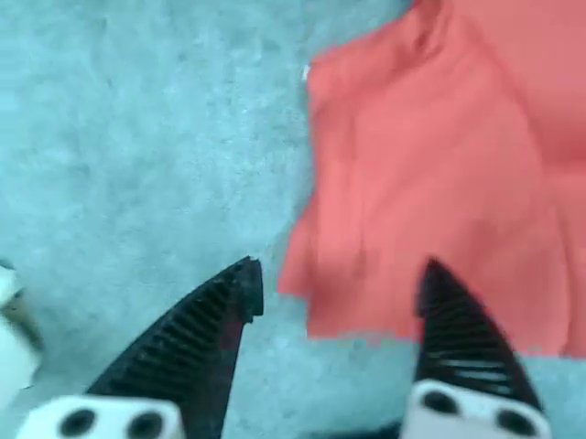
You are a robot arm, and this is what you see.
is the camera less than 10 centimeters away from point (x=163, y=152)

no

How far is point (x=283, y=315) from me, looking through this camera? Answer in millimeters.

~199 millimeters

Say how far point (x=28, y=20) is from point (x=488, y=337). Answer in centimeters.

~17.4 centimeters

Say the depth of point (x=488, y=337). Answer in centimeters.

~9.8 centimeters

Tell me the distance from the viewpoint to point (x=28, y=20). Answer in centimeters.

~14.5 centimeters

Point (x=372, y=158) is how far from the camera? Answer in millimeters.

~152 millimeters

